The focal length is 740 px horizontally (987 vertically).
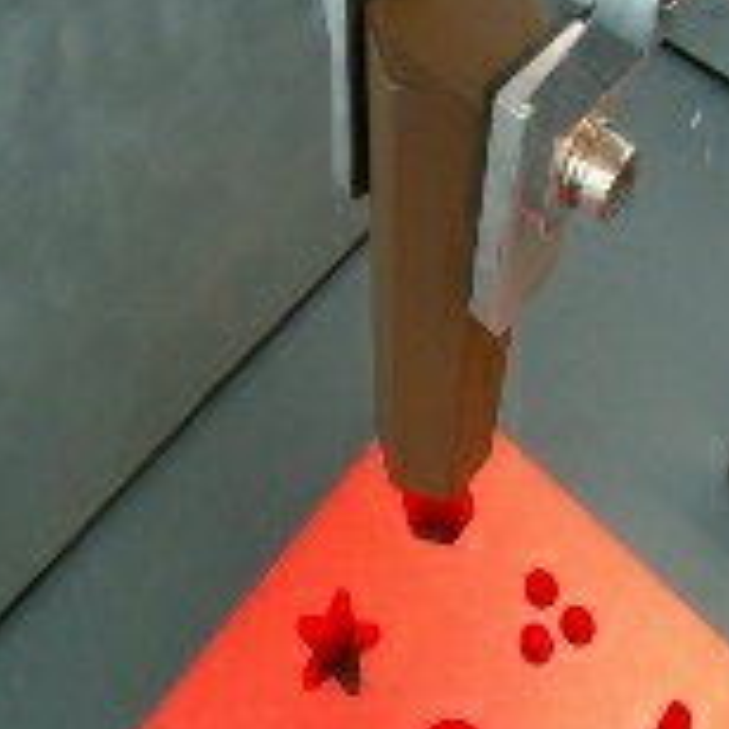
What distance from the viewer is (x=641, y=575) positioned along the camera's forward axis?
0.336 meters

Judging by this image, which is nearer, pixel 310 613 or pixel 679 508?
pixel 310 613

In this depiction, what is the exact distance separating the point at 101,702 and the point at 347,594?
0.137m

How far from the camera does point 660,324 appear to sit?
462mm

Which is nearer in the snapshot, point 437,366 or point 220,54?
point 437,366

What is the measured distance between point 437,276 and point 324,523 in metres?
0.227

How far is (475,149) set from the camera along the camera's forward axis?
0.405ft

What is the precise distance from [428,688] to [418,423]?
0.557 ft

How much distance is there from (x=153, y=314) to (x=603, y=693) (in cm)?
28.3

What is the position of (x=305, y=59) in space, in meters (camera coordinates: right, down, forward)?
(-0.037, -0.147, 0.476)

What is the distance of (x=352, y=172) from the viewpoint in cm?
14.9

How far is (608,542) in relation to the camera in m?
0.344

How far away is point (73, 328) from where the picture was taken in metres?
0.408

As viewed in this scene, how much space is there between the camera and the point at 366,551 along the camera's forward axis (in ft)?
1.151

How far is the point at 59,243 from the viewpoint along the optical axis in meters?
0.404

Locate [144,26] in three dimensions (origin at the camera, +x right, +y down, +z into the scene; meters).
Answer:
(-0.125, -0.145, 0.426)

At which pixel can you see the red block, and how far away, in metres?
(513,726), 0.310 metres

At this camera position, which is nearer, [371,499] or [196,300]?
[371,499]
